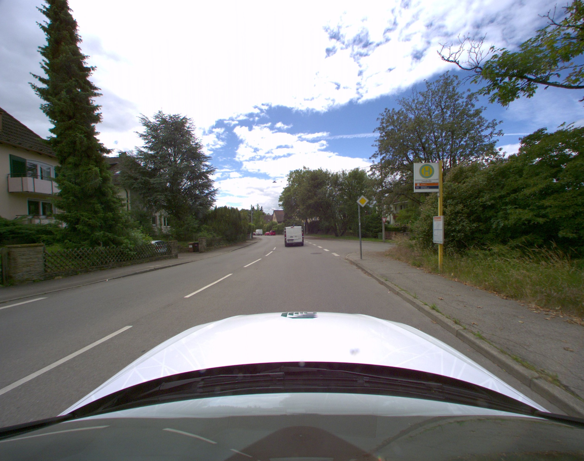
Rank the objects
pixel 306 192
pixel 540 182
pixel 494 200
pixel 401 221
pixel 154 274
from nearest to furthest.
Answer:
pixel 540 182 → pixel 494 200 → pixel 154 274 → pixel 401 221 → pixel 306 192

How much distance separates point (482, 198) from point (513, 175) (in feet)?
5.41

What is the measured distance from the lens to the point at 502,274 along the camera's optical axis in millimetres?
4724

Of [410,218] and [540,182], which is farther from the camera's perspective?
[410,218]

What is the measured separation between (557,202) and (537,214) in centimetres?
81

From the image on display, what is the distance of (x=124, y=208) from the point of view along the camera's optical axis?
1208 cm

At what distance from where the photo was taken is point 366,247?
19830 mm

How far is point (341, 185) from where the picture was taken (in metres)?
35.5

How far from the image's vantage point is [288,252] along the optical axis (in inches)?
606

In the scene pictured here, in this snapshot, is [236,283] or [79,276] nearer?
[236,283]

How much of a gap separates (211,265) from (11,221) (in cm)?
1278

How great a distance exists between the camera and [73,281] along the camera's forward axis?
812 cm

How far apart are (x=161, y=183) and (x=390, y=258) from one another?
2184 centimetres

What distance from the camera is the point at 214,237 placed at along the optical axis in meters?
22.8

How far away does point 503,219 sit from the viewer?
6.42m

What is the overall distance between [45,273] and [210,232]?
1416 centimetres

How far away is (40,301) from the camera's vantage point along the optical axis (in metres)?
5.90

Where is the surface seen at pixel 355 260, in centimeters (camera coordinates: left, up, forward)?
(-266, -140, 981)

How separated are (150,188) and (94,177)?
14083 mm

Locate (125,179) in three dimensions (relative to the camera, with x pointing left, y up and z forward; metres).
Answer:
(17.35, 4.96, 22.17)

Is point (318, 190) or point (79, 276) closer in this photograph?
point (79, 276)

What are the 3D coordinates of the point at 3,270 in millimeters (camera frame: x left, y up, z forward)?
(9902, -1375, 7408)

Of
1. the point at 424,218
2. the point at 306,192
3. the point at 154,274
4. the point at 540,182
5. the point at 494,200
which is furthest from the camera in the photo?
the point at 306,192
